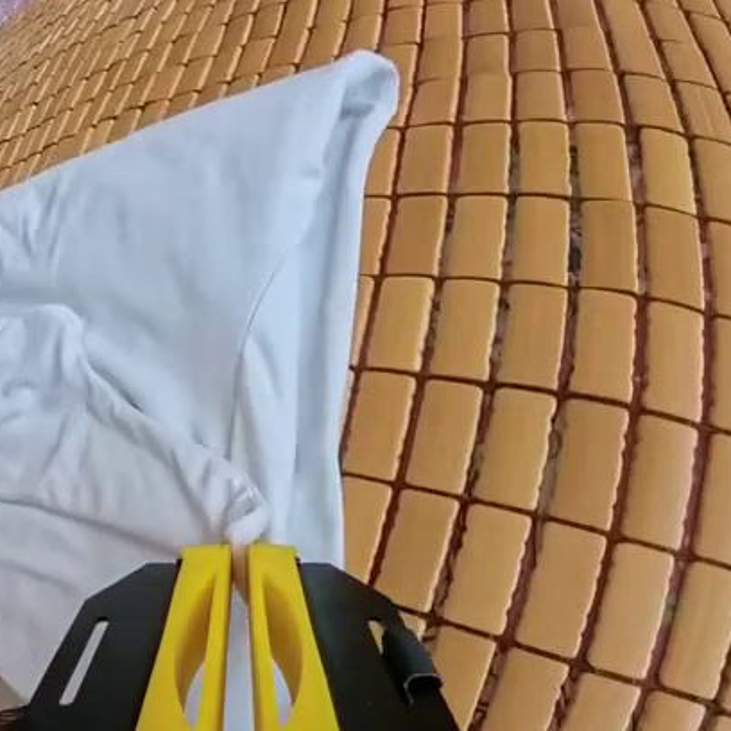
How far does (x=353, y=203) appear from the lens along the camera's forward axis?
0.197 metres

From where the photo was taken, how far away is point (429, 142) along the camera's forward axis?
8.16 inches

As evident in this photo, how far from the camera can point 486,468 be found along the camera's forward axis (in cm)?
15.1

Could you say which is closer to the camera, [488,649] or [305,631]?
[305,631]

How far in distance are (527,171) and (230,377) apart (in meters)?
0.134

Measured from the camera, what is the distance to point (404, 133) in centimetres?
21.5

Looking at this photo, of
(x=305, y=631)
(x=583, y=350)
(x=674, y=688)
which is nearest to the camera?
(x=305, y=631)

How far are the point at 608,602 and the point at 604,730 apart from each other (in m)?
0.036

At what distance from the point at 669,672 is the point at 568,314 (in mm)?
109

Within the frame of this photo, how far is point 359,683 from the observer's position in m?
0.070

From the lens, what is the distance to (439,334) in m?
0.173

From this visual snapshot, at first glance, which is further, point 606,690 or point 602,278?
point 602,278

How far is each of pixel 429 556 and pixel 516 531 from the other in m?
0.027

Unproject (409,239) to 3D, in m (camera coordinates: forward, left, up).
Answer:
(0.191, -0.017, 0.047)

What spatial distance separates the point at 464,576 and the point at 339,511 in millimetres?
44

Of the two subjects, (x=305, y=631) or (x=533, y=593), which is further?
(x=533, y=593)

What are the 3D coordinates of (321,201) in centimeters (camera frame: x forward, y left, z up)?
(20.3, 1.5, 6.6)

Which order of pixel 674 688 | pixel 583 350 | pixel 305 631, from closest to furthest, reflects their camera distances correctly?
pixel 305 631 → pixel 674 688 → pixel 583 350

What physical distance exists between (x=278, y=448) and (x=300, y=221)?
0.092 m

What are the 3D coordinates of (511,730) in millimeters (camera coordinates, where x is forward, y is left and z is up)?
(117, -48, -98)

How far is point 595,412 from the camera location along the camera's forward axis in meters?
0.148

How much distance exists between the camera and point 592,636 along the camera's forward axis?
0.123 m

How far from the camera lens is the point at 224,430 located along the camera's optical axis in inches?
6.81
